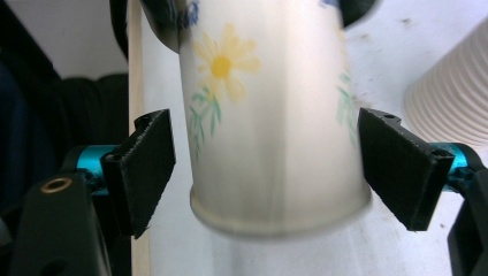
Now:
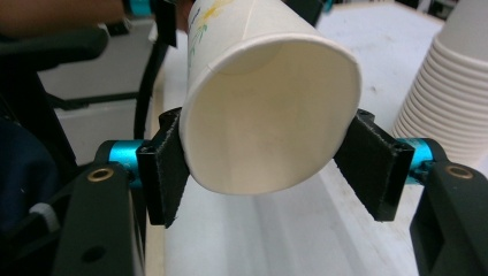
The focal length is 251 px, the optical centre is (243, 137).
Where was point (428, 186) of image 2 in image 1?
on the gripper
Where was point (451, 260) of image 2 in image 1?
on the gripper
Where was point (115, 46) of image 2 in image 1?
out of view
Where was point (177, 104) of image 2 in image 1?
hidden
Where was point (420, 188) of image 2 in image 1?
hidden
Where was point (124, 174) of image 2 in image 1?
on the gripper
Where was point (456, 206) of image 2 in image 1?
on the gripper
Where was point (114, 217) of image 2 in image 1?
on the gripper
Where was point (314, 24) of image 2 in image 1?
out of view
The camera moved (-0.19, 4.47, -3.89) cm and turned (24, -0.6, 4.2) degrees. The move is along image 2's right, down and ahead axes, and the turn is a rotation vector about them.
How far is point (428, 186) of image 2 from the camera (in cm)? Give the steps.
Match in image 1: it moves with the camera, so can't triangulate
Depth ≈ 6.7 cm
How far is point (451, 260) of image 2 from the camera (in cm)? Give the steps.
Match in image 1: it moves with the camera, so can't triangulate
Depth ≈ 5.3 cm
